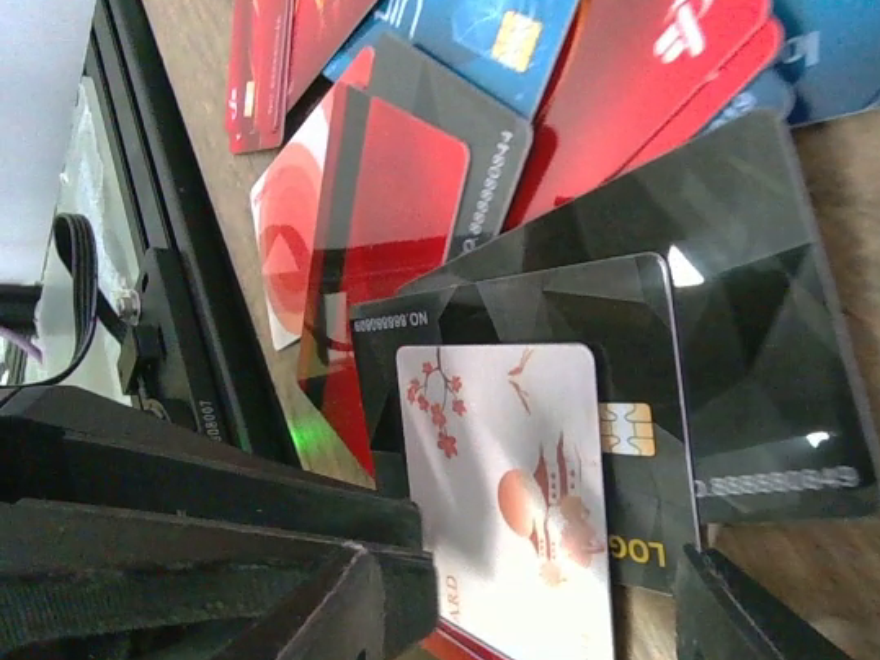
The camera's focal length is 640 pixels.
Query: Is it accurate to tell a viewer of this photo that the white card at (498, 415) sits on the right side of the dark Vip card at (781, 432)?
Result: No.
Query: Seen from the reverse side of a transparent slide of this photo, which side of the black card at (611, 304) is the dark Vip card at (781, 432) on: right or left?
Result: Left.
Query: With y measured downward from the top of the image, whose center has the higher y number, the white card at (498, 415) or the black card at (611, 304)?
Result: The white card.
